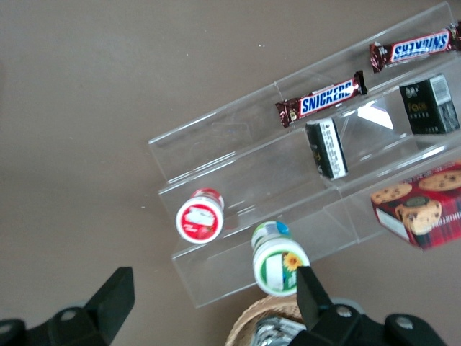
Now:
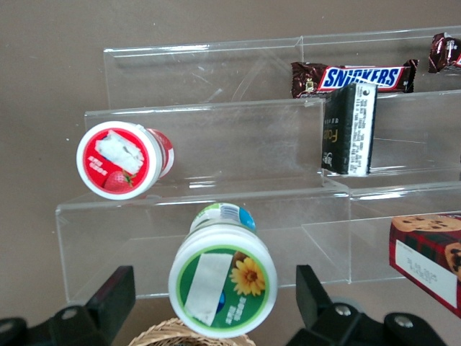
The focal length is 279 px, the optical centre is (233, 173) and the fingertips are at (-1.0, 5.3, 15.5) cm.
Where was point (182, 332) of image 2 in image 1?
[266, 307]
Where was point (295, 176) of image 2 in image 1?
[305, 183]
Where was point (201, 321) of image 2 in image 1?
[277, 289]
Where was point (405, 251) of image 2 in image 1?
[382, 213]
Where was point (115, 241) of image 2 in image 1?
[211, 264]
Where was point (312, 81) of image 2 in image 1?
[294, 111]
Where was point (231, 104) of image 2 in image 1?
[247, 153]
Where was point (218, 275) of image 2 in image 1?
[278, 266]
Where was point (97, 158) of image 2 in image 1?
[189, 224]
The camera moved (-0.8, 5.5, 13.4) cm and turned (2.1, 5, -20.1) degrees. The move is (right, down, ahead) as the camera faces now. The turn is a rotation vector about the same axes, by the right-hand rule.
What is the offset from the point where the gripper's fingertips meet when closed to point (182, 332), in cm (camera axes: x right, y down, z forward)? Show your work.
In image 1: (266, 307)
Lens distortion: small, but the point shifts too little to triangulate reliably
Depth by eye ≈ 32.3 cm
Right of the camera ≈ -6.0 cm
Down from the camera ≈ 18.7 cm
Offset = (right, down, depth) − fingertips = (-6.0, 18.7, 32.3) − (-1.0, 5.3, 15.5) = (-5.0, 13.4, 16.8) cm
Between the fingers? no
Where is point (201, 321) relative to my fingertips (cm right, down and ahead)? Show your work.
In image 1: (277, 289)
Lens distortion: small, but the point shifts too little to triangulate reliably
Depth by eye ≈ 13.5 cm
Right of the camera = (x − centre x) × depth / focal length = (201 − 233) × 13.5 / 279 = -1.5 cm
Down from the camera = (y − centre y) × depth / focal length = (321 − 173) × 13.5 / 279 = 7.2 cm
Offset = (right, down, depth) − fingertips = (-1.5, 7.2, 13.5) − (-1.0, 5.3, 15.5) = (-0.5, 1.9, -2.0) cm
Between the fingers? maybe
